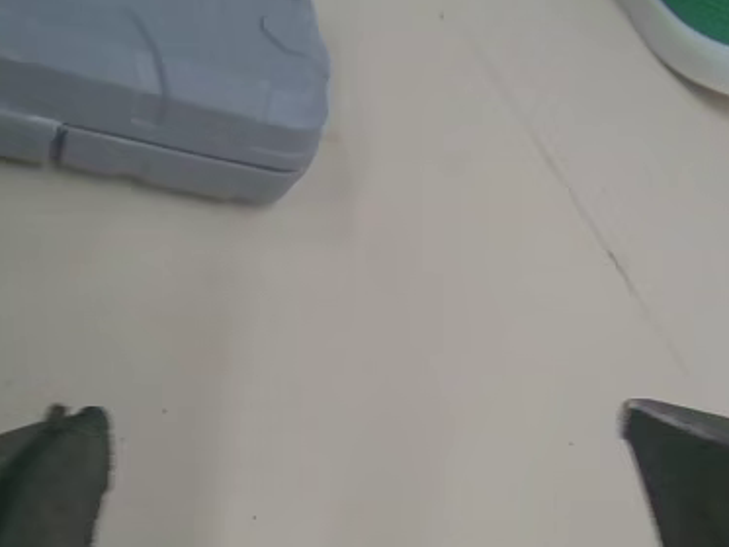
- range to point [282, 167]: 8.7 inches
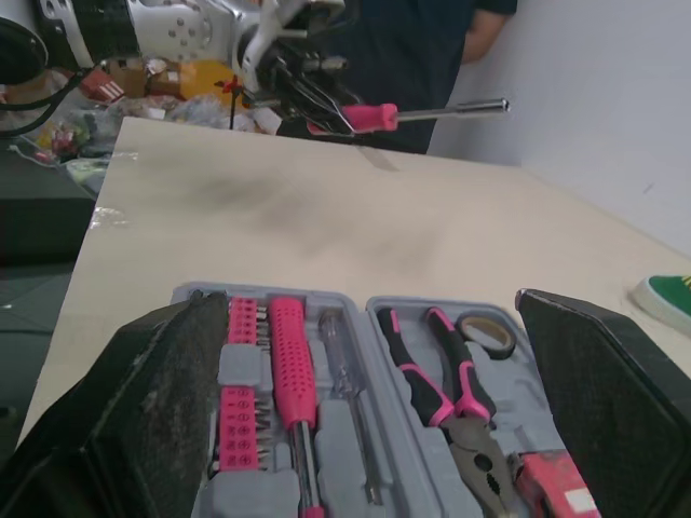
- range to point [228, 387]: 8.4 inches
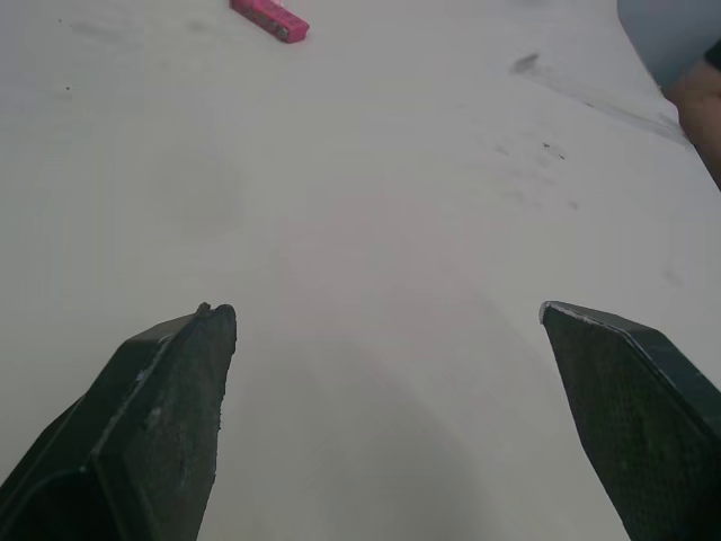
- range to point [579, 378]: 3.3 inches
